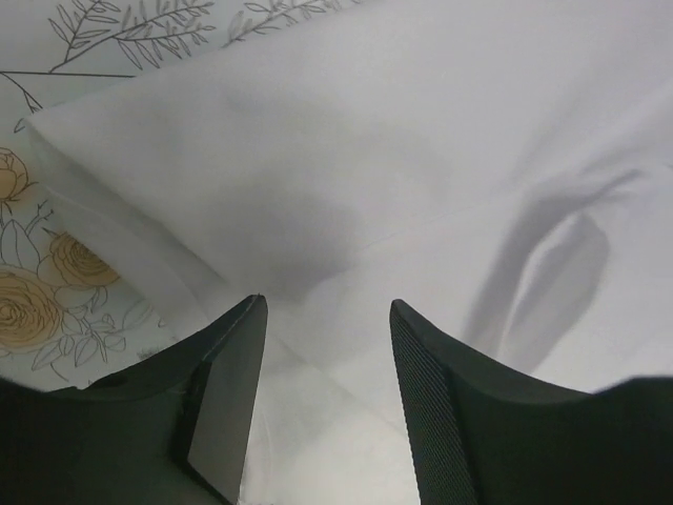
Is the white cloth seen at (461,158) closest to the left or right edge of the photo? -> right
Which side should I shove the white cloth seen at (461,158) from, left or right, so it slides out of the frame across the closer side edge? -> left
